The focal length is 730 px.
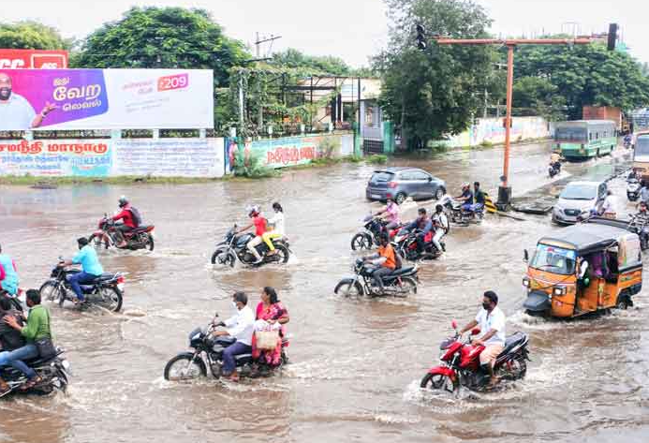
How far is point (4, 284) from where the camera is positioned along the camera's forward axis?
12.3 meters

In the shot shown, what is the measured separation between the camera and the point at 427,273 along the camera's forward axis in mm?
17042

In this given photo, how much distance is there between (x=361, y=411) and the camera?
921cm

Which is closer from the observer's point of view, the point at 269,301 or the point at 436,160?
the point at 269,301

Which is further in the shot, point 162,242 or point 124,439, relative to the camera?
point 162,242

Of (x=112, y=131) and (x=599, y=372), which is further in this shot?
(x=112, y=131)

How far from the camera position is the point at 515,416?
9.14 metres

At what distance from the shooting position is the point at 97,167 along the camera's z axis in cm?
3329

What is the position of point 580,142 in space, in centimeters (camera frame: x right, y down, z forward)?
(1498, -461, 4266)

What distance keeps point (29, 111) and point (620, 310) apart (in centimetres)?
2793

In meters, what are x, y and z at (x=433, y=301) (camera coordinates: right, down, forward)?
(2.19, 1.60, 14.63)

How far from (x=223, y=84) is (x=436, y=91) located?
1515cm

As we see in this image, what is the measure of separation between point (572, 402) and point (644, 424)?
3.04 ft

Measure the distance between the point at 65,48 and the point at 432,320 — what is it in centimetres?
6754

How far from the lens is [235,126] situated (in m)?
35.6

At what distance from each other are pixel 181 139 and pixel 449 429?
26.5 metres

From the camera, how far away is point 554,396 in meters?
9.82

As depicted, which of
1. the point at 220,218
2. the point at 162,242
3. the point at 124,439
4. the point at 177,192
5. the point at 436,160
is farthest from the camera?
the point at 436,160

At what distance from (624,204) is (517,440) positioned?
22.2 m

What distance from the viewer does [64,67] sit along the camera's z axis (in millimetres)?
38257

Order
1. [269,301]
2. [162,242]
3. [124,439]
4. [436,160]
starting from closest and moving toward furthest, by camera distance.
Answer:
[124,439] < [269,301] < [162,242] < [436,160]

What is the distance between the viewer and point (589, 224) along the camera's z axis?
1478 centimetres

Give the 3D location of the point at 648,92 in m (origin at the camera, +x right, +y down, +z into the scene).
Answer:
(31.43, -12.54, 70.66)
